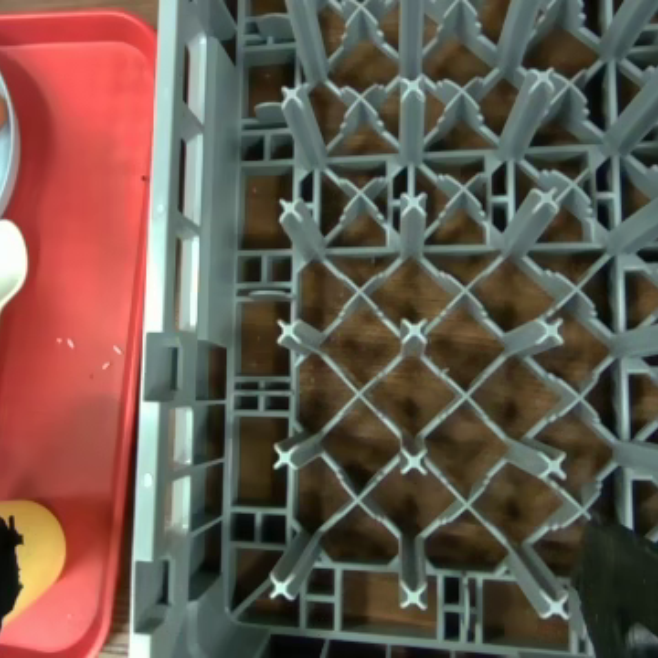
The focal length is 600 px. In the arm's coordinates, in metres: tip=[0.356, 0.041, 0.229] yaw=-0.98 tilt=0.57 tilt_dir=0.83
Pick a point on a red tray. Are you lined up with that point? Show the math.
Red tray: pixel (74, 57)
Where the gripper would land: (360, 443)
Offset right in the picture ≈ -0.184 m
Offset up in the picture ≈ 0.246 m
Picture right, in the arm's axes = (cos(yaw), sin(yaw)) = (cos(-0.98), sin(-0.98)) = (0.557, -0.830)
Picture up, in the arm's axes = (-sin(yaw), cos(yaw)) = (0.830, 0.557)
Move = offset right × picture right + offset up × picture up = -0.184 × (0.557, -0.830) + 0.246 × (0.830, 0.557) = (0.102, 0.290) m
Goal = tip + move = (0.356, 0.041) + (0.102, 0.290) = (0.458, 0.331) m
Distance to move = √(0.102² + 0.290²) = 0.307 m
Lined up (within 0.02 m)? 0.307 ≥ 0.02, so no
